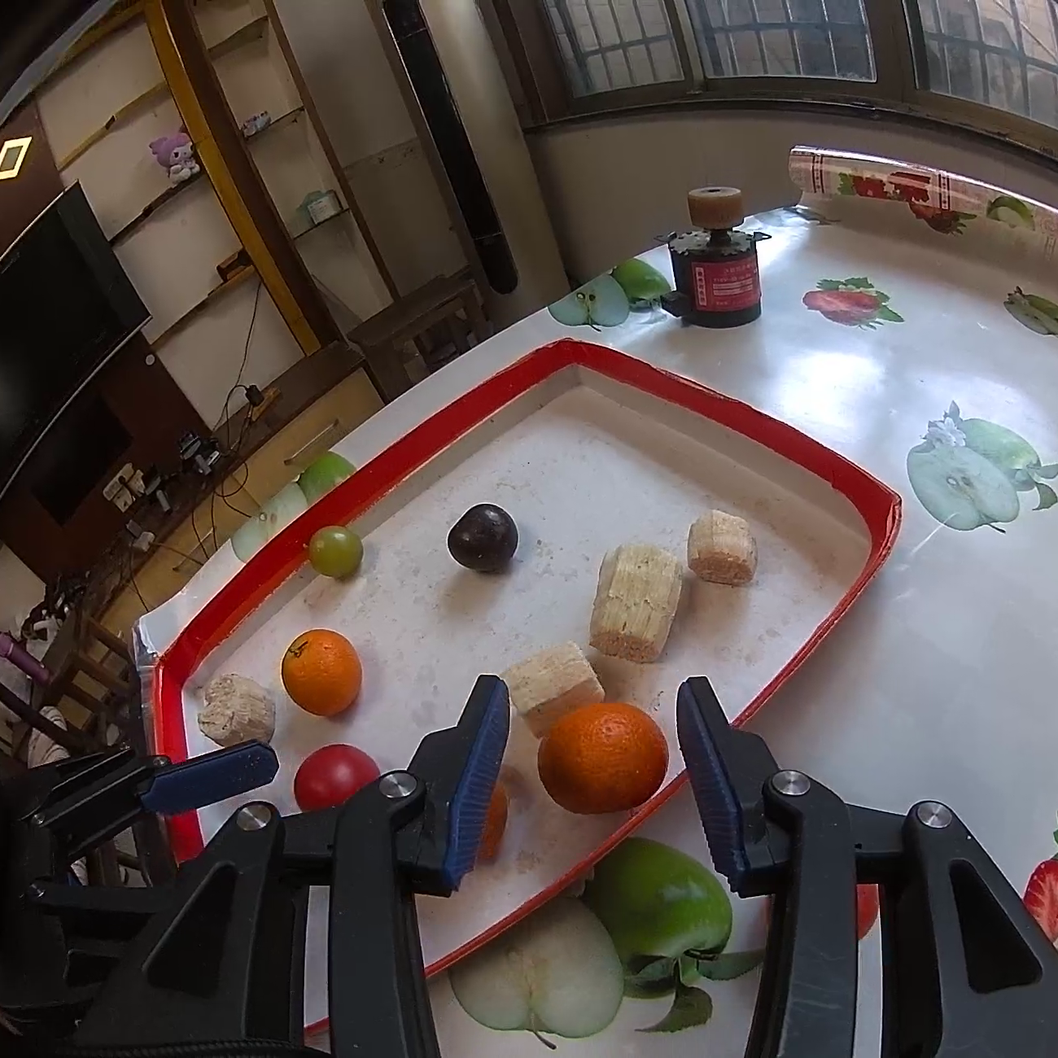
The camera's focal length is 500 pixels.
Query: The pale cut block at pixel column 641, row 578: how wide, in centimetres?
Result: 2.6 centimetres.
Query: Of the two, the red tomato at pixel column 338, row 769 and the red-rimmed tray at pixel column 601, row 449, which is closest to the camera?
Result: The red tomato.
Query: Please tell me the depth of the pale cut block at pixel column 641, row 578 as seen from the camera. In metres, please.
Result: 0.161 metres.
